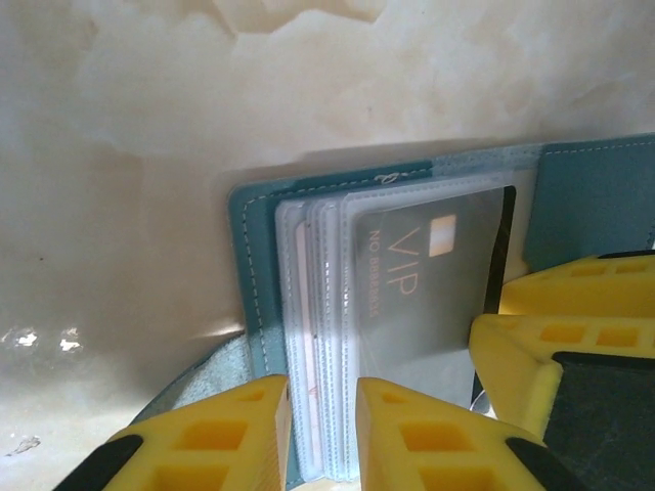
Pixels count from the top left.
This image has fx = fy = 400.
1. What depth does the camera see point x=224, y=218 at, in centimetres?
Somewhere near 9.9 cm.
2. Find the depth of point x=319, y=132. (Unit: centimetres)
10.2 cm, roughly.
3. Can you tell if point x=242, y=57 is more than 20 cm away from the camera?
nope
